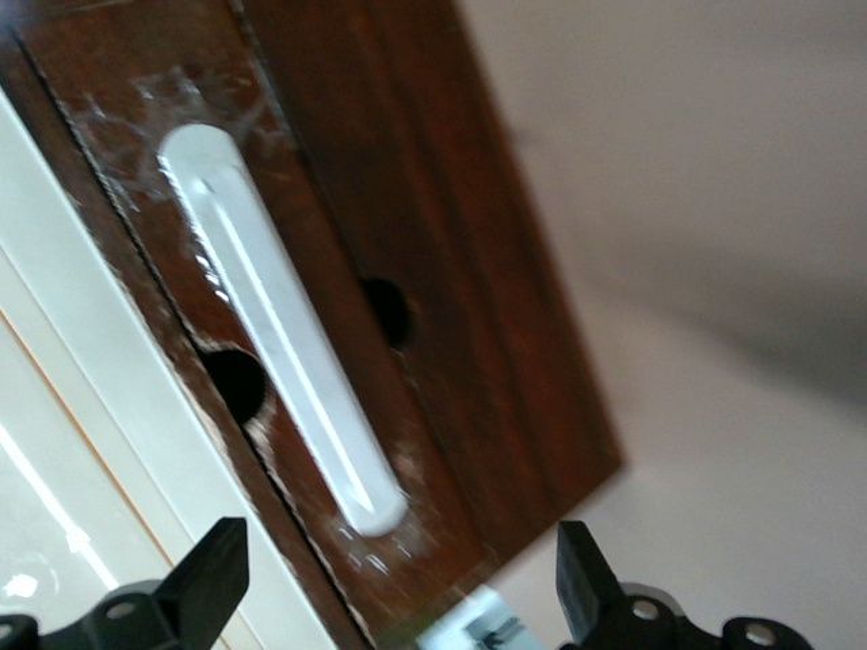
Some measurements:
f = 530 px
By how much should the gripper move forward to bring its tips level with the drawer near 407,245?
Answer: The drawer near 407,245 is 0.123 meters ahead.
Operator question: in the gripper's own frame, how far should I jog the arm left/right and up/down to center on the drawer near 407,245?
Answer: It's 0.003 meters left and 0.078 meters up in the gripper's frame.
